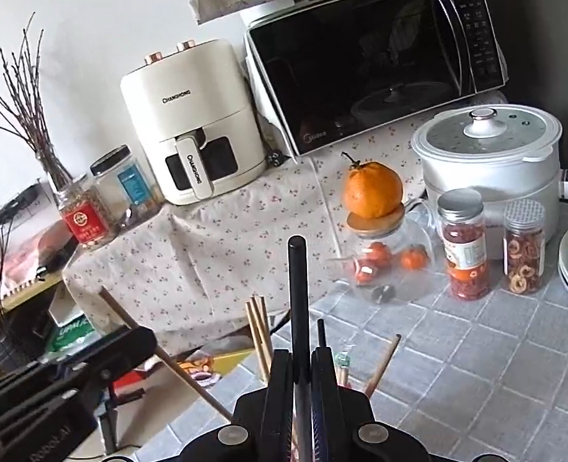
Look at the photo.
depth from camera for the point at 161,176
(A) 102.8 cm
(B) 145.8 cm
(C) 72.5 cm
(C) 72.5 cm
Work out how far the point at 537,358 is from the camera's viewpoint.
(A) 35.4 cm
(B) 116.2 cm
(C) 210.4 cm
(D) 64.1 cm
(A) 35.4 cm
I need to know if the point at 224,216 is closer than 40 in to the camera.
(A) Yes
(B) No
(A) Yes
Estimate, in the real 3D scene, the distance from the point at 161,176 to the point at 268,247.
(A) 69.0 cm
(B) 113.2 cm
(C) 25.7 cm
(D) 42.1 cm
(C) 25.7 cm
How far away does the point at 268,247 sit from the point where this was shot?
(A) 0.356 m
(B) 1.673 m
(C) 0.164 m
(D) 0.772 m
(D) 0.772 m
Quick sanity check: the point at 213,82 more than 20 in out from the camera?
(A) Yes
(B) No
(A) Yes
